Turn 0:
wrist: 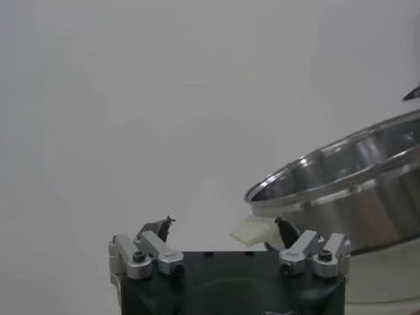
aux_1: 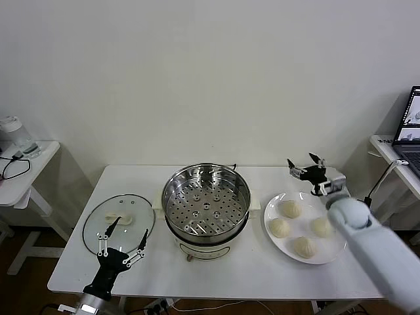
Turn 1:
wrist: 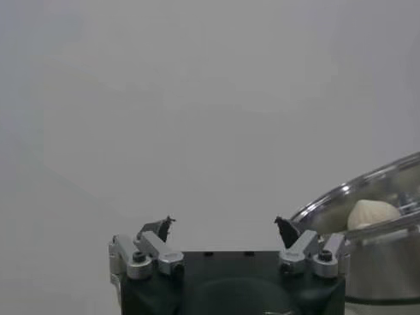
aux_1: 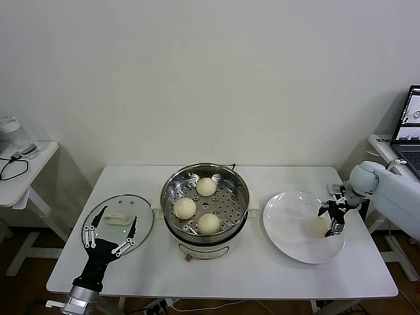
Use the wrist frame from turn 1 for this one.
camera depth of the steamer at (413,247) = 23.8 cm
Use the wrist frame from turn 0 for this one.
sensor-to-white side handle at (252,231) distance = 34.4 cm
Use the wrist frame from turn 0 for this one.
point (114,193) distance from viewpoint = 64.6 cm
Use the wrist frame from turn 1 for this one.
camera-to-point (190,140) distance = 68.1 cm
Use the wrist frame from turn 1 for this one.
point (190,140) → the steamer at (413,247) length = 50.9 cm
